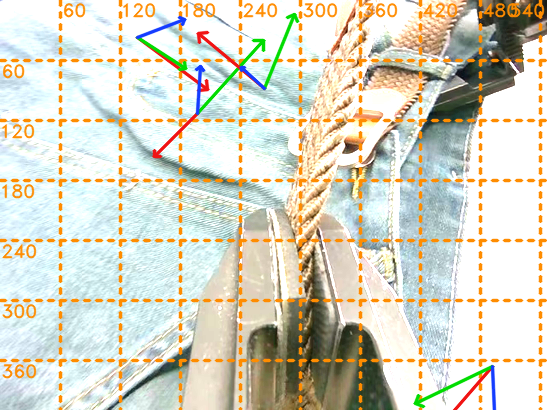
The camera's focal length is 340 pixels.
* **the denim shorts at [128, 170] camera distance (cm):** 17.4
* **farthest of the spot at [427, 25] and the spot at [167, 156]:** spot at [427, 25]
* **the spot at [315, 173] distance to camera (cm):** 7.7
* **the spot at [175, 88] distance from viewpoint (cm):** 19.8
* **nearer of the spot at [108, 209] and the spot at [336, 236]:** spot at [336, 236]
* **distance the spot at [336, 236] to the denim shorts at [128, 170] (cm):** 13.4
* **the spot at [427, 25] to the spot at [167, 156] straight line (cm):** 17.8
